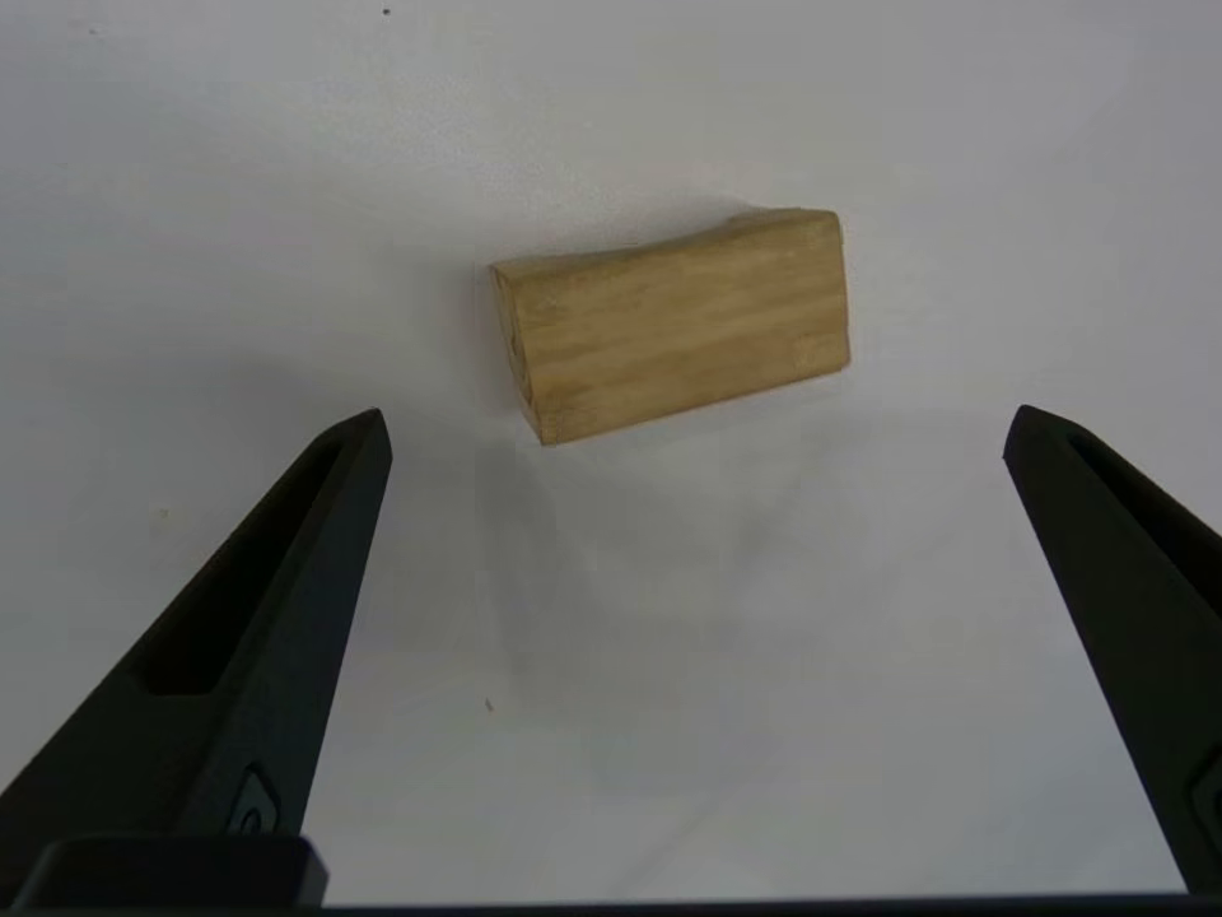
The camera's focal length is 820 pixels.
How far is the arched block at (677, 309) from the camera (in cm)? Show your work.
Actual size ≈ 2.9 cm
Edge pixels: (664, 241), (698, 408)
Apparent size = √((698 - 664)² + (408 - 241)²) = 170 px
Distance = focal length × actual size / apparent size = 820 × 2.9 / 170 = 14.0 cm
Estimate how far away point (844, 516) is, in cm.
19.6
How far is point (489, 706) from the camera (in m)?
0.18
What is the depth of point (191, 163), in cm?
13.7
